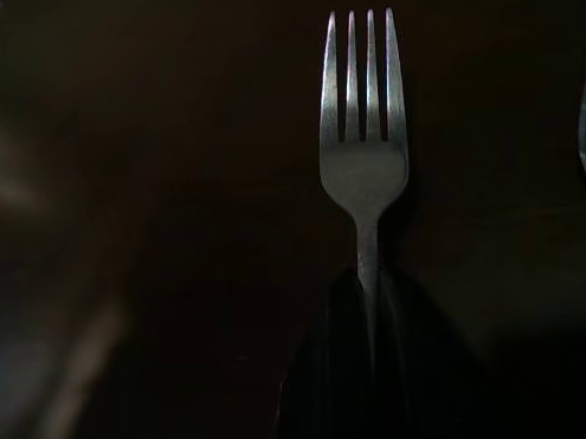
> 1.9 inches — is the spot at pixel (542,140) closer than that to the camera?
Nope
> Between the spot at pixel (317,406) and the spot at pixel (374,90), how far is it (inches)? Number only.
3.1
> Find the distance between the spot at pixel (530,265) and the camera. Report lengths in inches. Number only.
3.8
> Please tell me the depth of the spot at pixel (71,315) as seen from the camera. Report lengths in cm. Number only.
17.3
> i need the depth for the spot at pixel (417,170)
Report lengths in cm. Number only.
11.6
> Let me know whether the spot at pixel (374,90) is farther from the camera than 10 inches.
Nope
